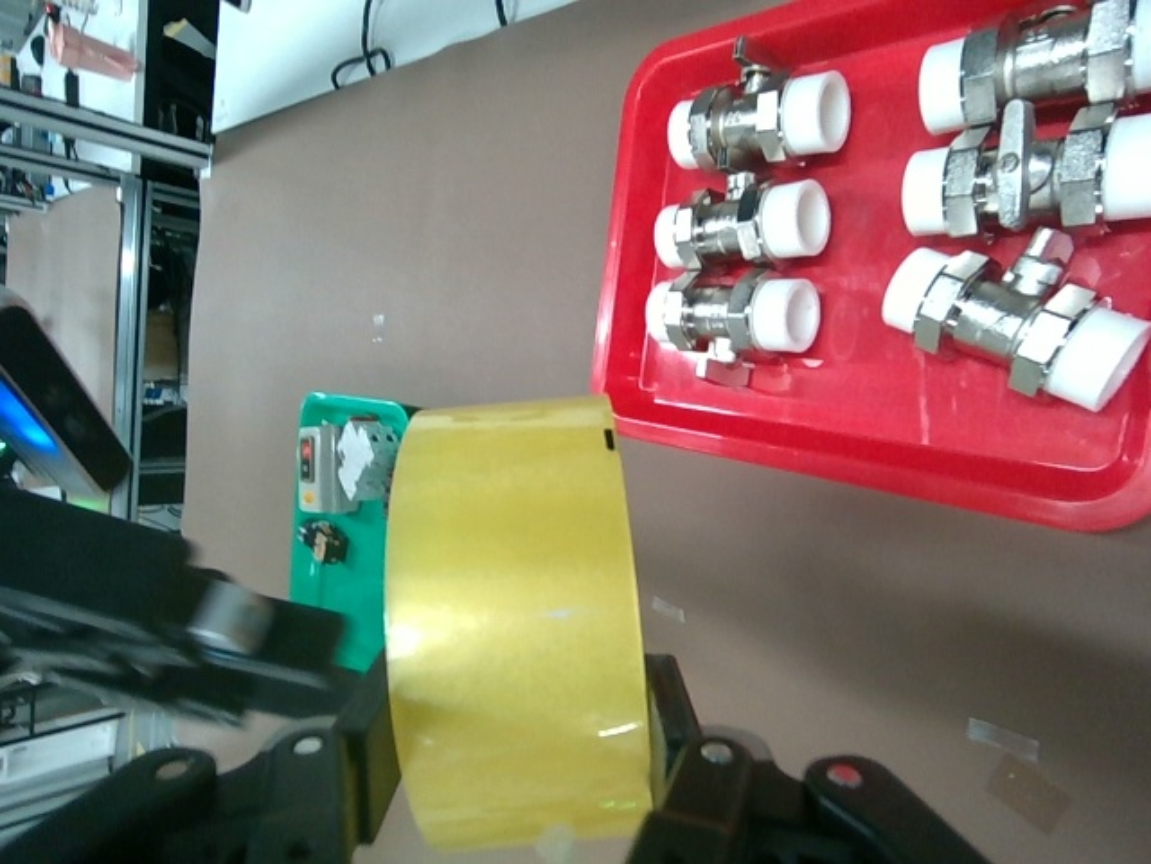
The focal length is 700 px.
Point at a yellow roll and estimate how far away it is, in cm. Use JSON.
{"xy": [517, 621], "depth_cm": 13.4}
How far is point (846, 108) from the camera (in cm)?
38.2
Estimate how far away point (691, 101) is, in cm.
41.8
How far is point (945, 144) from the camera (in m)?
0.36
